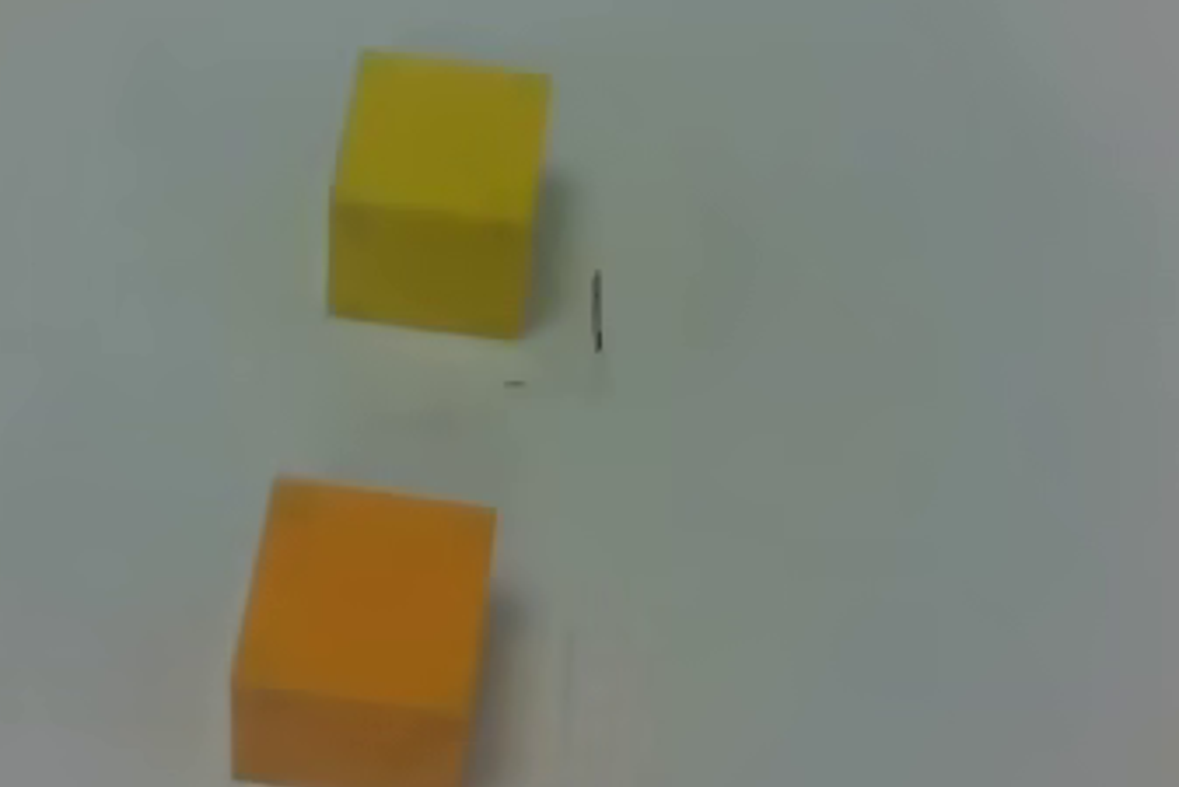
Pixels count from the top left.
Roughly how far is the orange cube seen at (365, 638) from the yellow cube seen at (442, 187) in the actual scene?
A) 7 cm
B) 10 cm
B
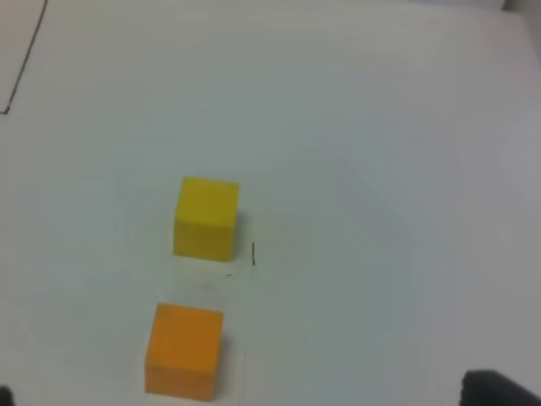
Roughly how far is the orange cube seen at (184, 351) from the yellow cube seen at (207, 218) in the actual scene?
A) 10 cm
B) 5 cm
A
